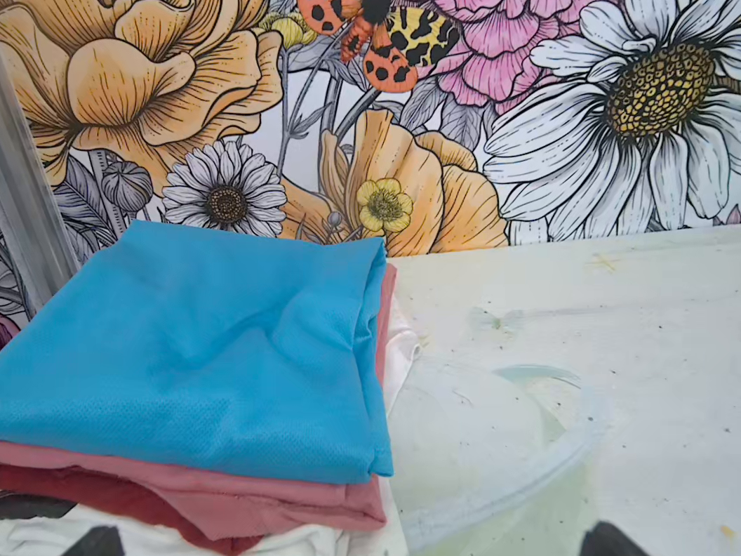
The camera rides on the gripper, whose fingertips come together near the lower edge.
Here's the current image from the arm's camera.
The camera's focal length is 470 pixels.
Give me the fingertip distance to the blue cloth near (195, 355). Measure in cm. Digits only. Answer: 15.9
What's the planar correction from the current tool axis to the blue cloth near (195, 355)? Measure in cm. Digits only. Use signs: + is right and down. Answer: (-7.9, 4.4)
